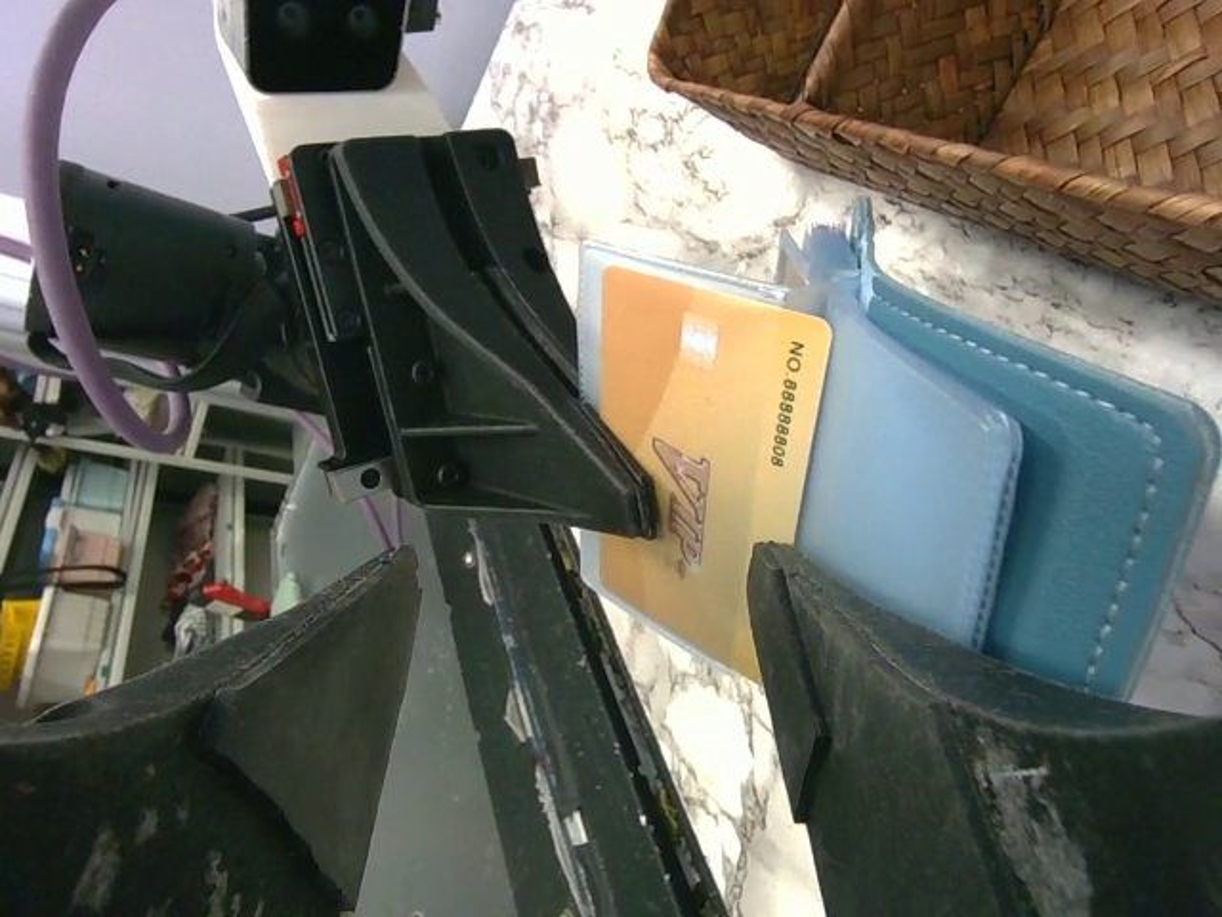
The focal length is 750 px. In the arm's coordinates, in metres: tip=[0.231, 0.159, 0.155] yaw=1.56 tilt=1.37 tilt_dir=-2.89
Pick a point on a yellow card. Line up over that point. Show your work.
Yellow card: pixel (711, 390)
Spot straight below the gripper: (696, 580)
Error right in the image ≈ 0.026 m
Error up in the image ≈ 0.030 m
Image right, in the arm's axes = (cos(yaw), sin(yaw)) = (cos(1.56), sin(1.56)) = (0.011, 1.000)
Image up, in the arm's axes = (-sin(yaw), cos(yaw)) = (-1.000, 0.011)
Move = error right × image right + error up × image up = 0.026 × (0.011, 1.000) + 0.030 × (-1.000, 0.011) = (-0.030, 0.026) m
New position = tip + move = (0.231, 0.159) + (-0.030, 0.026) = (0.201, 0.185) m
Length of the move = √((-0.030)² + 0.026²) = 0.040 m
Lined up already (within 0.02 m)? 0.040 ≥ 0.02, so no
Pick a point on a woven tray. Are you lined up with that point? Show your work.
Woven tray: pixel (1054, 123)
Spot straight below the gripper: (696, 580)
Error right in the image ≈ 0.060 m
Error up in the image ≈ 0.149 m
Image right, in the arm's axes = (cos(yaw), sin(yaw)) = (cos(1.56), sin(1.56)) = (0.011, 1.000)
Image up, in the arm's axes = (-sin(yaw), cos(yaw)) = (-1.000, 0.011)
Move = error right × image right + error up × image up = 0.060 × (0.011, 1.000) + 0.149 × (-1.000, 0.011) = (-0.148, 0.062) m
New position = tip + move = (0.231, 0.159) + (-0.148, 0.062) = (0.083, 0.221) m
Length of the move = √((-0.148)² + 0.062²) = 0.160 m
Lined up (within 0.02 m)? 0.160 ≥ 0.02, so no
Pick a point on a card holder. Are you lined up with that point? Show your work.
Card holder: pixel (1117, 472)
Spot straight below the gripper: (696, 580)
Error right in the image ≈ 0.086 m
Error up in the image ≈ -0.002 m
Image right, in the arm's axes = (cos(yaw), sin(yaw)) = (cos(1.56), sin(1.56)) = (0.011, 1.000)
Image up, in the arm's axes = (-sin(yaw), cos(yaw)) = (-1.000, 0.011)
Move = error right × image right + error up × image up = 0.086 × (0.011, 1.000) + (-0.002) × (-1.000, 0.011) = (0.003, 0.086) m
New position = tip + move = (0.231, 0.159) + (0.003, 0.086) = (0.234, 0.245) m
Length of the move = √(0.003² + 0.086²) = 0.086 m
Lined up (within 0.02 m)? 0.086 ≥ 0.02, so no
